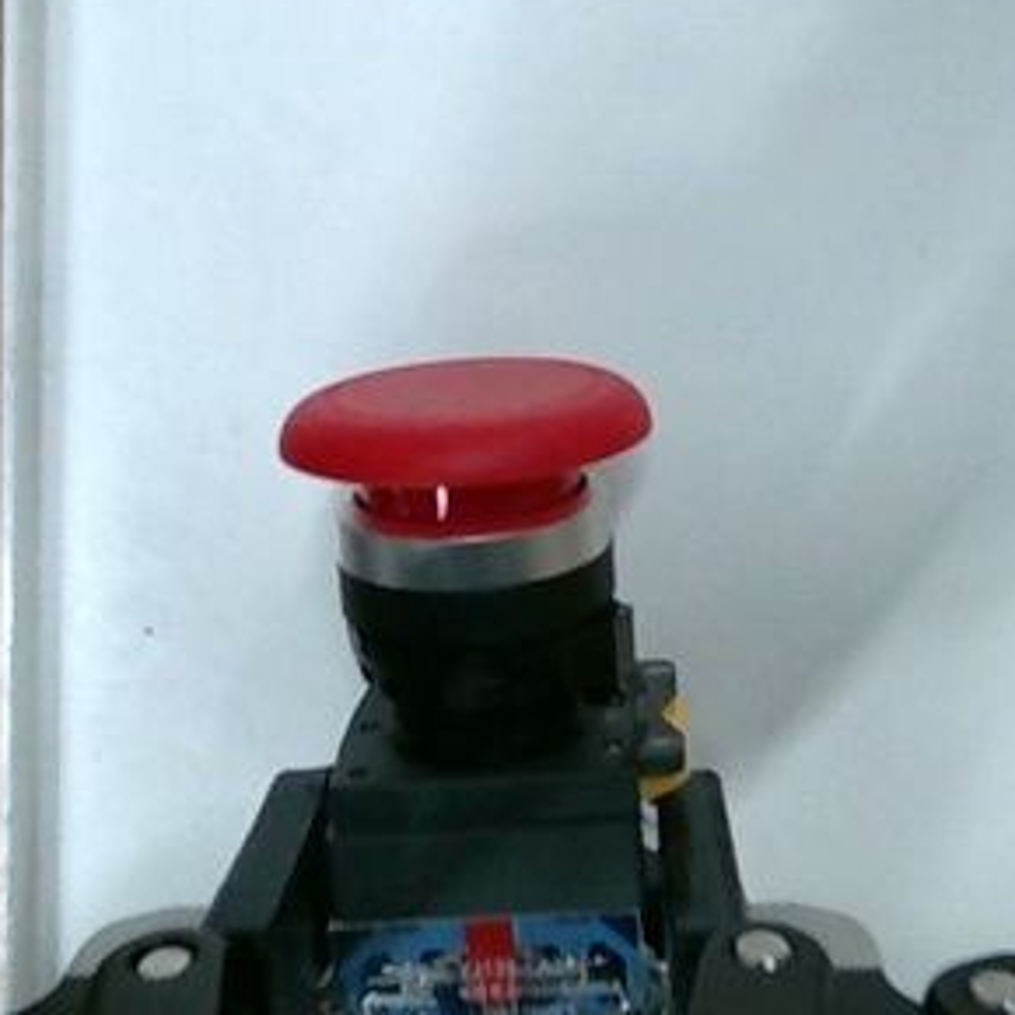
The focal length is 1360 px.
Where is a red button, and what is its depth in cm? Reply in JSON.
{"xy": [449, 446], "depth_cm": 13.5}
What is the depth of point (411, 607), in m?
0.14
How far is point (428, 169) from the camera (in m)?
0.24
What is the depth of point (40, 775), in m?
0.27
